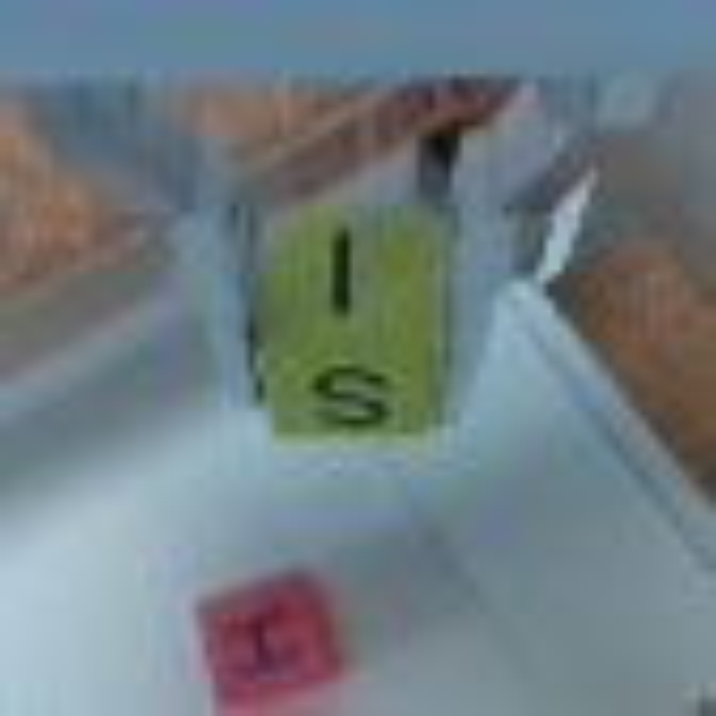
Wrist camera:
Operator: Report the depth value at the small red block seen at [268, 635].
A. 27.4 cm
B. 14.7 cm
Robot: A. 27.4 cm
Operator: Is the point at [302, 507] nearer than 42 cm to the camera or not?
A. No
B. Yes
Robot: B. Yes
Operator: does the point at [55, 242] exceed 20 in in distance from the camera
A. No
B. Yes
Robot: A. No
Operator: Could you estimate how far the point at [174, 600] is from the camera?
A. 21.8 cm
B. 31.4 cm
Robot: B. 31.4 cm
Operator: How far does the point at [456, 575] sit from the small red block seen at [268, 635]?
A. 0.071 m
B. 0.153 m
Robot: A. 0.071 m
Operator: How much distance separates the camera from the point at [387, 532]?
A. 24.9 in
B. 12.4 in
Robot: B. 12.4 in
